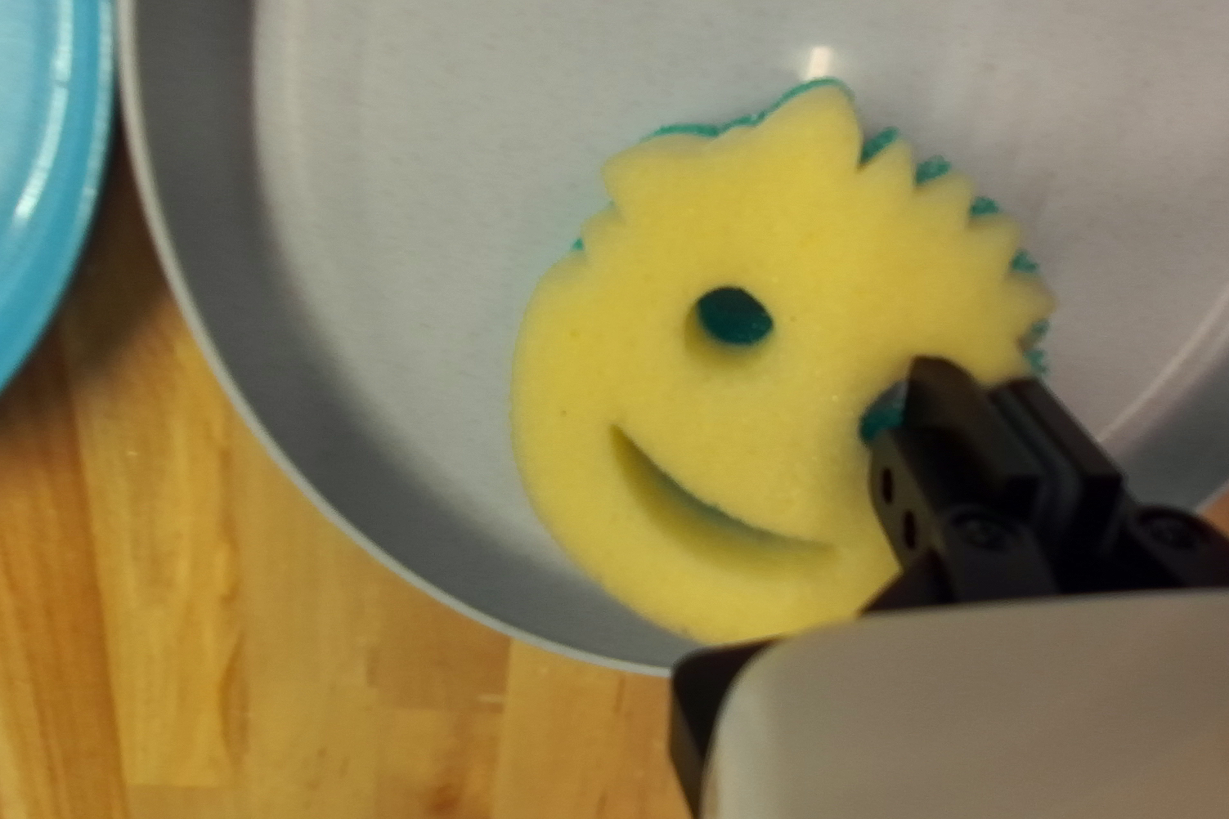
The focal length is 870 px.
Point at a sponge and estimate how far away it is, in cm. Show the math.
Location: (720, 391)
Endpoints: (606, 589), (901, 139)
Size in pixels = √((901 − 606)² + (589 − 139)²) = 538 px
True size ≈ 9.6 cm
Distance = focal length × true size / size in pixels = 870 × 9.6 / 538 = 15.5 cm
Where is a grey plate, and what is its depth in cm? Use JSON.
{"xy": [392, 244], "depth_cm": 18.3}
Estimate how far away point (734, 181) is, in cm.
14.2
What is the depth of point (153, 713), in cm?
23.8
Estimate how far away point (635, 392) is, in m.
0.157
